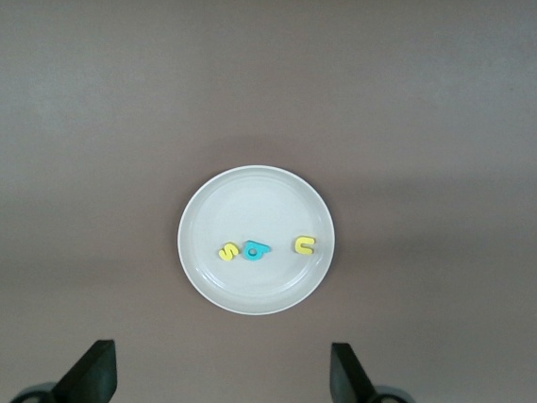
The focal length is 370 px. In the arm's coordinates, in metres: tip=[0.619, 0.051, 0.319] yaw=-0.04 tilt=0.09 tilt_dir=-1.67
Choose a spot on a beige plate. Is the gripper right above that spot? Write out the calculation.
Beige plate: at (248, 196)
Where the gripper would land: (240, 213)
Error right in the picture ≈ 0.010 m
Error up in the picture ≈ 0.021 m
Picture right, in the arm's axes = (cos(yaw), sin(yaw)) = (cos(-0.04), sin(-0.04)) = (0.999, -0.040)
Picture up, in the arm's axes = (-sin(yaw), cos(yaw)) = (0.040, 0.999)
Move = error right × picture right + error up × picture up = 0.010 × (0.999, -0.040) + 0.021 × (0.040, 0.999) = (0.011, 0.021) m
New position = tip + move = (0.619, 0.051) + (0.011, 0.021) = (0.630, 0.072) m
Length of the move = √(0.011² + 0.021²) = 0.024 m
Lined up (within 0.02 m)? 0.024 ≥ 0.02, so no
